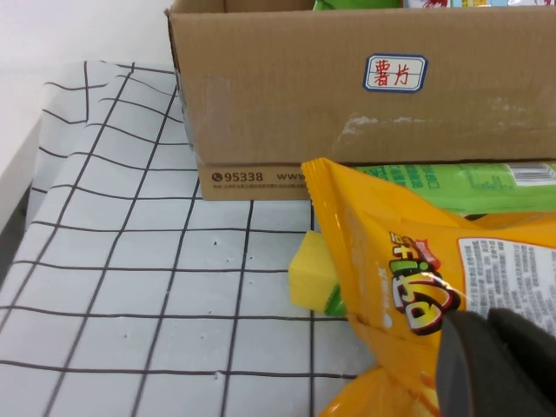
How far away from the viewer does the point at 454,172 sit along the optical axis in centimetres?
33.9

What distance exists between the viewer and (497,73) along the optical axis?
0.334 metres

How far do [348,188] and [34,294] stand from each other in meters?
0.232

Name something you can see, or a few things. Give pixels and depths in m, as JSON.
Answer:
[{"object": "yellow block", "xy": [312, 276], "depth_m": 0.314}, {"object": "yellow chip bag", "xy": [391, 252], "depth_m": 0.220}]

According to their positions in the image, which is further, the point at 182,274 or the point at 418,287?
the point at 182,274

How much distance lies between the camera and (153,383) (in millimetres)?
300

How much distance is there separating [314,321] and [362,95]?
0.151 meters

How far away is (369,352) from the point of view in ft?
1.018

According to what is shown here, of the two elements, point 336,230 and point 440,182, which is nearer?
point 336,230

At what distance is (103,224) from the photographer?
0.405m

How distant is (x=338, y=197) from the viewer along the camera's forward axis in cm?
25.6

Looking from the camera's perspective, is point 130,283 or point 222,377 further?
point 130,283

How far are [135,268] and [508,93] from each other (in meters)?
0.276

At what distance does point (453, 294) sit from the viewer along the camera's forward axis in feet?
0.665

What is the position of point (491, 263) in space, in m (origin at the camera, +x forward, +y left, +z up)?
(0.206, -0.084, -0.019)

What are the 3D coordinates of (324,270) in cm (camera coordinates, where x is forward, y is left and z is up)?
(31.3, -2.9, -3.3)

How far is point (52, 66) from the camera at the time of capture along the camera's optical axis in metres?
0.585

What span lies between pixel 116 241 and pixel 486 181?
26.0 cm
